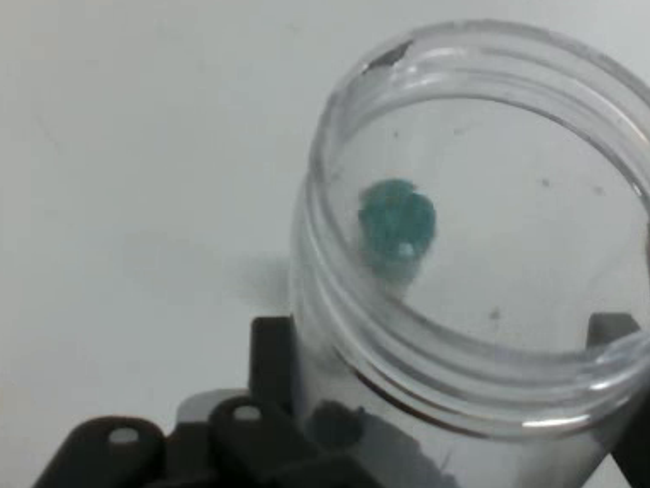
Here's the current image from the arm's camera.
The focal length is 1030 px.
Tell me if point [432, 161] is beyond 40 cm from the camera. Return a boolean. false
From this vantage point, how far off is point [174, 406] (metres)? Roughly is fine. It's roughly 0.52 m from the lens.
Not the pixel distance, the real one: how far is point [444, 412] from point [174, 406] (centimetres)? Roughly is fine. Just about 38 cm.
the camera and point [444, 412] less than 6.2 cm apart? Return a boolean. false
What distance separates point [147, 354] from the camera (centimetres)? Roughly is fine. 53 cm or so.
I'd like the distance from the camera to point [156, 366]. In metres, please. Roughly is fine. Roughly 0.53 m.
